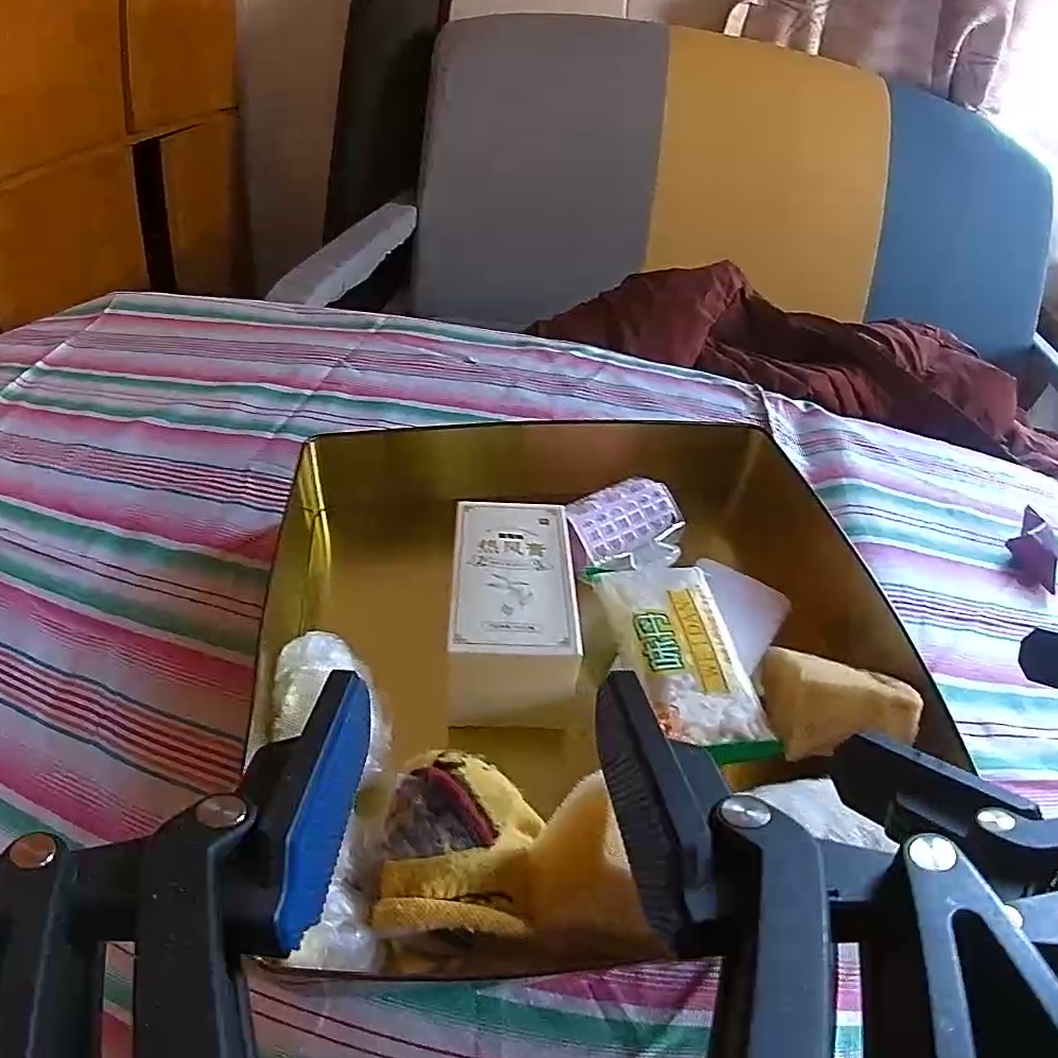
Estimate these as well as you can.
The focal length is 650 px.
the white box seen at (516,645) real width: 5.0 centimeters
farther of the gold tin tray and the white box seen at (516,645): The gold tin tray
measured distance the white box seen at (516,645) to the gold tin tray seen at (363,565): 13.1 centimeters
